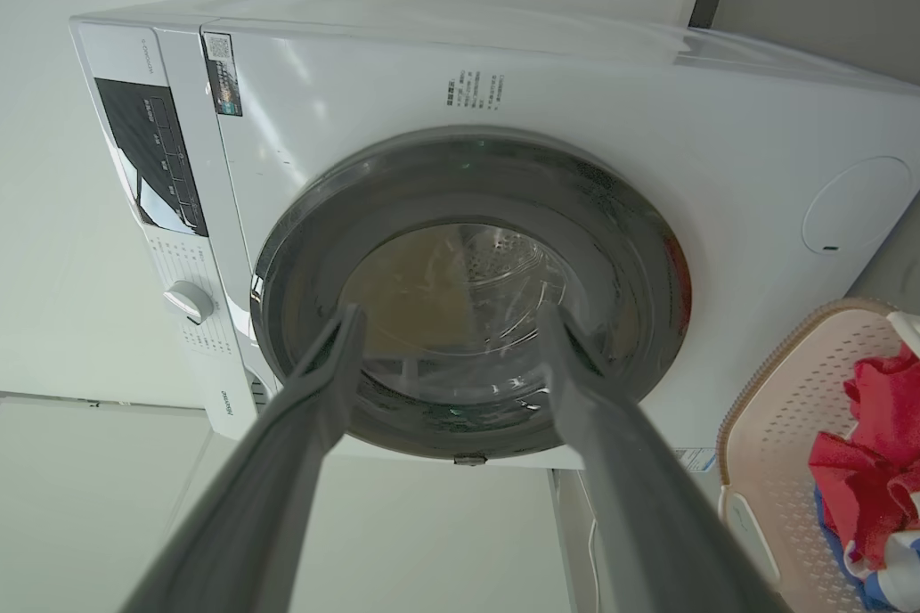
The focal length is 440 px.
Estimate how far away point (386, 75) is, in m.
0.366
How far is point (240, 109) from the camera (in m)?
0.387
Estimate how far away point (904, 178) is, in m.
0.419
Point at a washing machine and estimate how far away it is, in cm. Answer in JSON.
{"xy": [445, 162], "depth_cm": 36.6}
